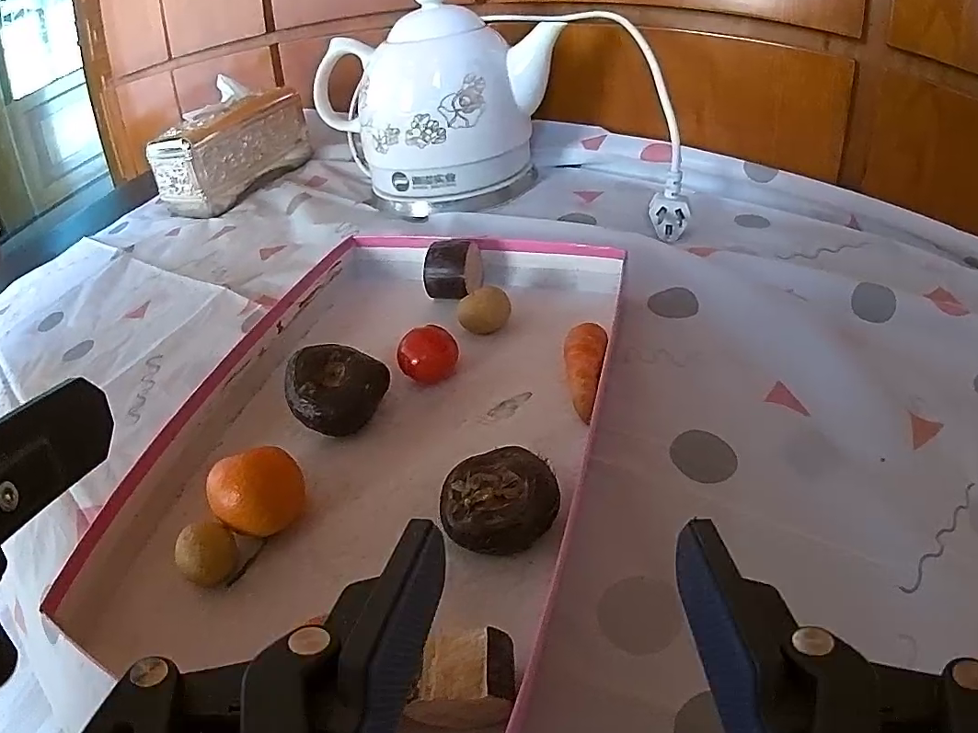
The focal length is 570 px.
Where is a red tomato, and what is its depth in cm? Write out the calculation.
Location: (428, 353)
Edge pixels: (397, 362), (459, 348)
Size in the image = √((459 − 397)² + (362 − 348)²) = 64 px
True size ≈ 3.1 cm
Distance from the camera = focal length × true size / size in the image = 570 × 3.1 / 64 = 27.6 cm
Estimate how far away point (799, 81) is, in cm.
39.6
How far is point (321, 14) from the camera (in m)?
0.568
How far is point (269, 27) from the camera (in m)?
0.613
